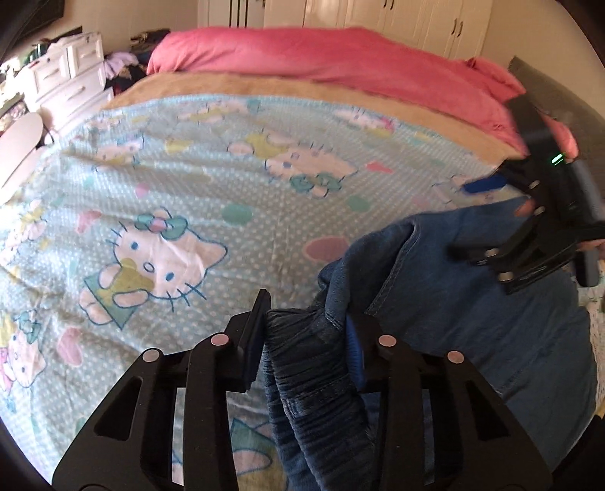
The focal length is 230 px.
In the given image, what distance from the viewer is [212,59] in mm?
426

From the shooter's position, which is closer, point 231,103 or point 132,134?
point 132,134

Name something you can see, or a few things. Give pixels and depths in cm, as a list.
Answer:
- pink-quilted bed (340, 56): 41.2 cm

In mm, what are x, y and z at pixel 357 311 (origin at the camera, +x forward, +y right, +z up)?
(100, 25, -32)

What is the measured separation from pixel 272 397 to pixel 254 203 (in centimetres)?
14.2

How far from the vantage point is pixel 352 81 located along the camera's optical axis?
0.438m

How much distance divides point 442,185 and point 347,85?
14.19 inches

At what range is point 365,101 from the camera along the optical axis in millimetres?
394

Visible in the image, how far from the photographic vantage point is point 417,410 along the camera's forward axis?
0.044m

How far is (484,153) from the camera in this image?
0.364m

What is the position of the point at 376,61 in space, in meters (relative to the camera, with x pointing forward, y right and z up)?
(0.421, 0.181, 0.438)

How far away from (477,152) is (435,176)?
238 mm

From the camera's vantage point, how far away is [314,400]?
90 mm

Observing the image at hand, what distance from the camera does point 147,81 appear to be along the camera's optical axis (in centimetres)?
44.3

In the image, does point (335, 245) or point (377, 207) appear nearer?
point (335, 245)

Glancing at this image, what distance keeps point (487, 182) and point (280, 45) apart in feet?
1.660

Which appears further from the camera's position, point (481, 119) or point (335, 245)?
point (481, 119)

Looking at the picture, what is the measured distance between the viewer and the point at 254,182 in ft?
0.654
